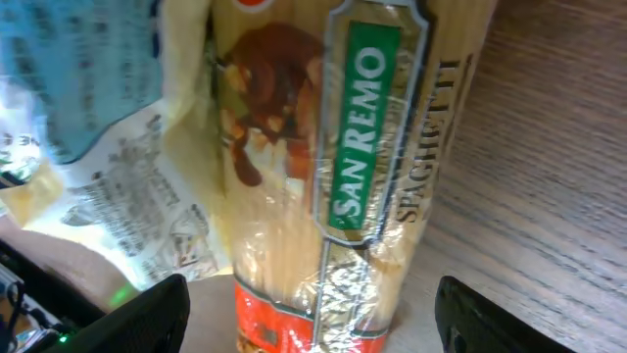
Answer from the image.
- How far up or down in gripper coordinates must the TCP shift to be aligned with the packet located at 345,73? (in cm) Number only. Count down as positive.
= -6.2
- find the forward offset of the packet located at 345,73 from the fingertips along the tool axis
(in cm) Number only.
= 0.9
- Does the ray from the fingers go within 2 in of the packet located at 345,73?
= no
